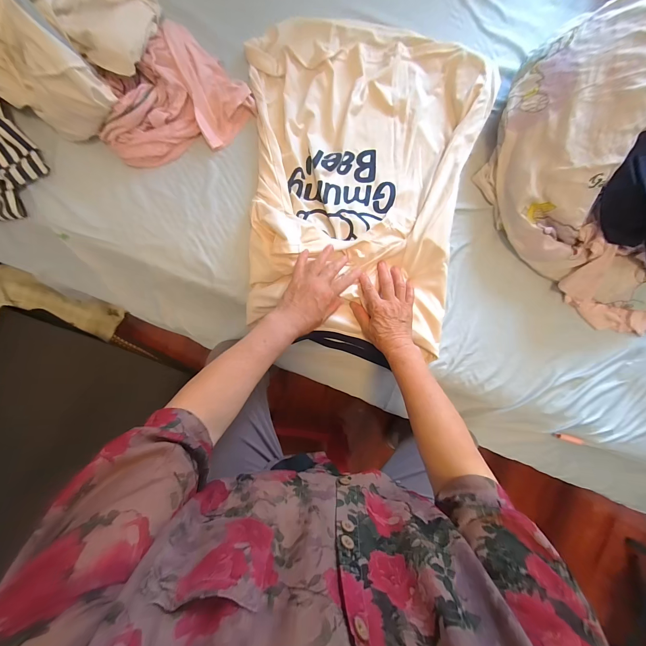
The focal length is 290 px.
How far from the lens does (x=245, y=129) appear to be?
51.9 centimetres

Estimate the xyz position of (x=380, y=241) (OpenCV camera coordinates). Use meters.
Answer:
(0.103, -0.146, 0.522)

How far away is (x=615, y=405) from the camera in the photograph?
580mm

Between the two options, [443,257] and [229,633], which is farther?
[443,257]

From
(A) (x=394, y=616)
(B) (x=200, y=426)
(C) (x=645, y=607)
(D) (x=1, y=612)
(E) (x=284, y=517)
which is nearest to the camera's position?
(D) (x=1, y=612)

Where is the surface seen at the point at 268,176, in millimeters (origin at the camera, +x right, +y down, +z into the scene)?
(-94, -251, 499)

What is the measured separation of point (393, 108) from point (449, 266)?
1.012ft

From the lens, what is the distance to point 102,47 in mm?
403

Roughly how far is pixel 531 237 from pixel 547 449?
47.9 cm

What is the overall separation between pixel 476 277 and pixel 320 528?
0.490m

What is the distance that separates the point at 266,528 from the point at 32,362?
3.166 ft

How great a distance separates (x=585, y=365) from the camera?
56.7 cm

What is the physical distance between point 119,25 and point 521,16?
70.8cm

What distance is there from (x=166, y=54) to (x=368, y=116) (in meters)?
0.336

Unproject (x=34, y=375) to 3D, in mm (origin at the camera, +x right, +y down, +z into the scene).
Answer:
(-838, 154, 845)

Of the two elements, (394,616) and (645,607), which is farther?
(645,607)

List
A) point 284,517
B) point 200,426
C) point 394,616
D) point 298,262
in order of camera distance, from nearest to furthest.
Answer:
point 394,616 → point 284,517 → point 200,426 → point 298,262

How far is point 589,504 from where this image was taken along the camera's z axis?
109.1 cm

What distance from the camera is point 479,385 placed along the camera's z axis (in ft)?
1.870

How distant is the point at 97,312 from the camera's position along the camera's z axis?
874mm

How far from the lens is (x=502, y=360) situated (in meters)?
0.556

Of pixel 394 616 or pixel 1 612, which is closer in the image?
pixel 1 612

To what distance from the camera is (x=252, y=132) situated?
51.8cm
